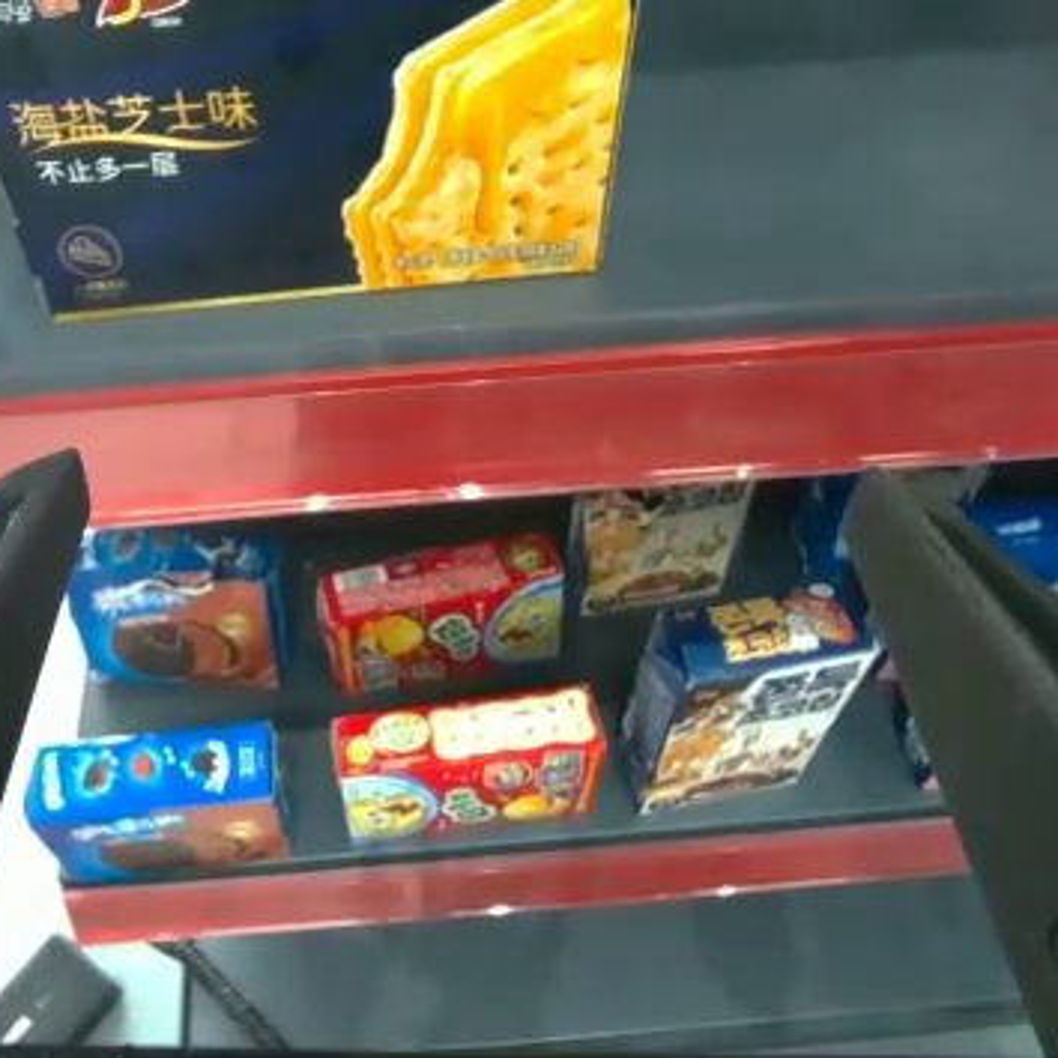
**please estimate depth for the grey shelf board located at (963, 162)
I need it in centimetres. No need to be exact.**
I'd estimate 29 cm.

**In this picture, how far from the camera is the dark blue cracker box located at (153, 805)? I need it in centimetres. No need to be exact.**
Depth: 51 cm.

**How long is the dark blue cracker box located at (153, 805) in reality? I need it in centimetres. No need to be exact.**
Roughly 13 cm at its longest.

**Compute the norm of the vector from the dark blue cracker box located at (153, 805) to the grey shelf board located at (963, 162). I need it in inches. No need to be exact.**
Around 17 in.

